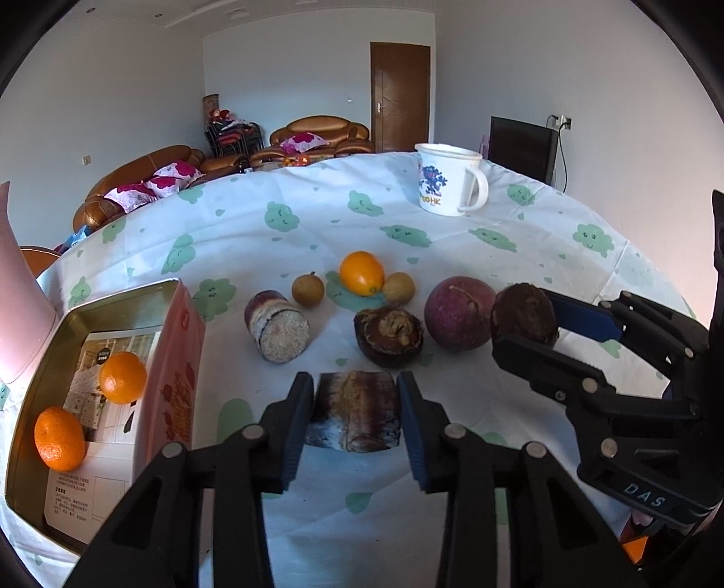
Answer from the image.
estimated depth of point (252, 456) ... 6.9 cm.
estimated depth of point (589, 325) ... 10.6 cm.
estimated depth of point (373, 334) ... 16.6 cm.
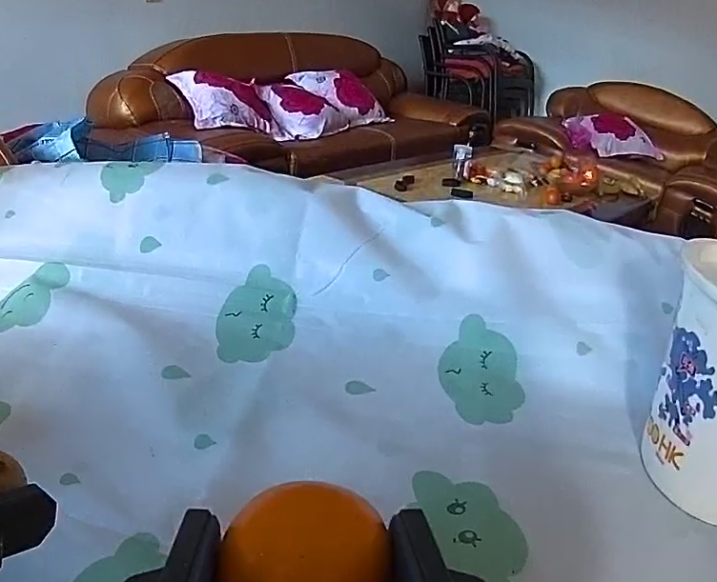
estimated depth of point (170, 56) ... 250.5 cm.
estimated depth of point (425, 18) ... 419.1 cm.
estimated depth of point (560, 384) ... 28.2 cm.
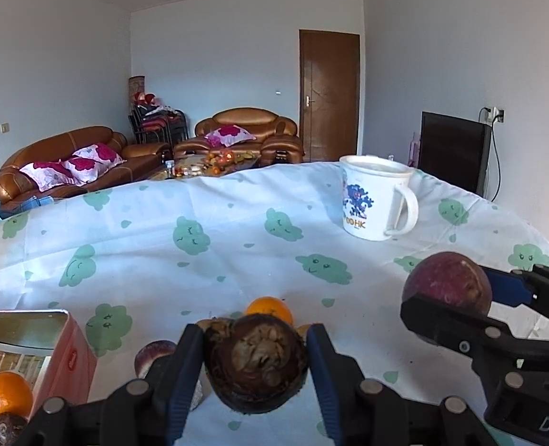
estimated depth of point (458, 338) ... 9.3 cm.
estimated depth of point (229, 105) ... 399.7 cm.
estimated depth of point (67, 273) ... 27.3 cm.
